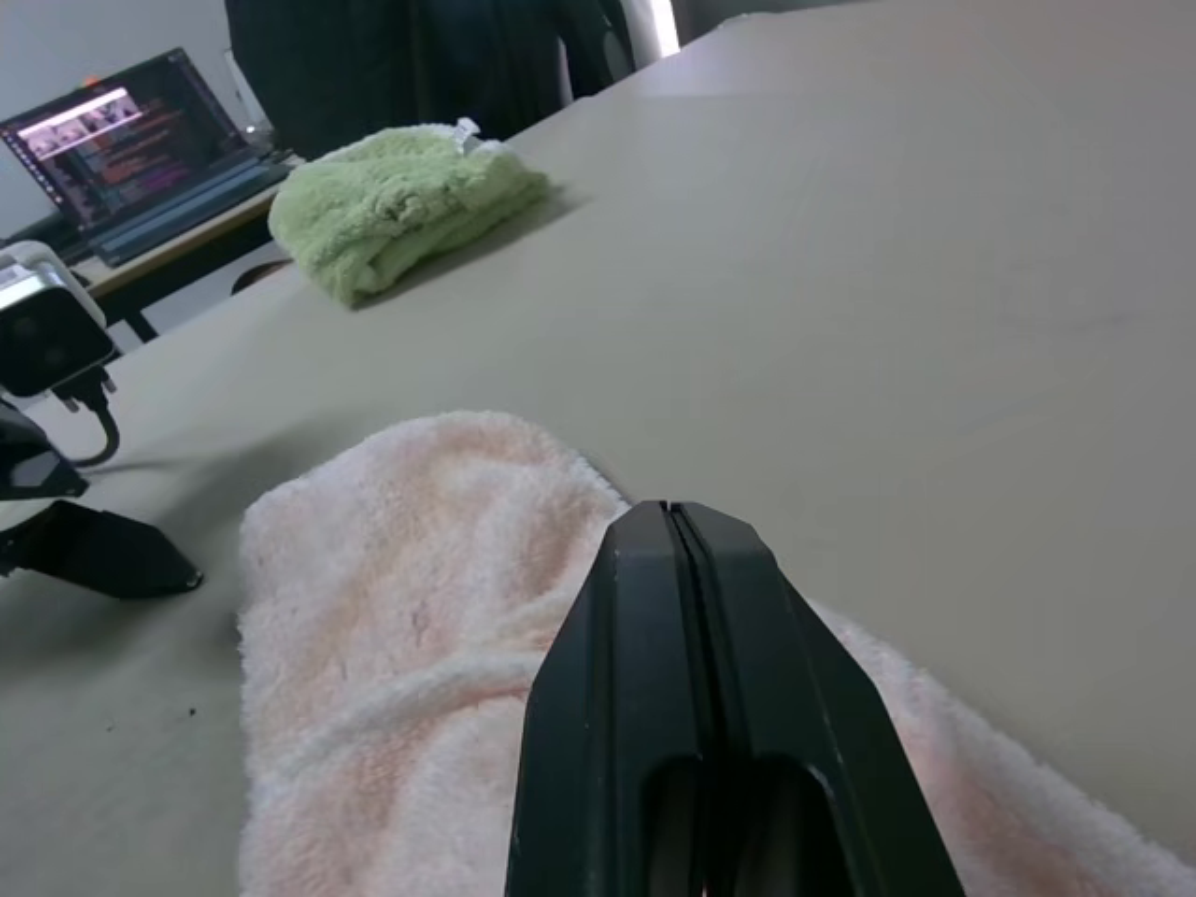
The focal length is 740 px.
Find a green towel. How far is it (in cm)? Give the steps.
Position in the image: (404, 208)
Endpoints: (291, 257), (494, 142)
Span in the image = √((494 − 291)² + (257 − 142)²) = 233 px
Physical span ≈ 13.8 cm
Depth = focal length × physical span / span in the image = 740 × 13.8 / 233 = 43.8 cm
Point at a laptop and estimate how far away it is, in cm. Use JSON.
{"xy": [141, 161], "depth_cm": 118.6}
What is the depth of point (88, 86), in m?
1.124
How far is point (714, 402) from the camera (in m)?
0.237
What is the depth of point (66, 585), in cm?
28.7
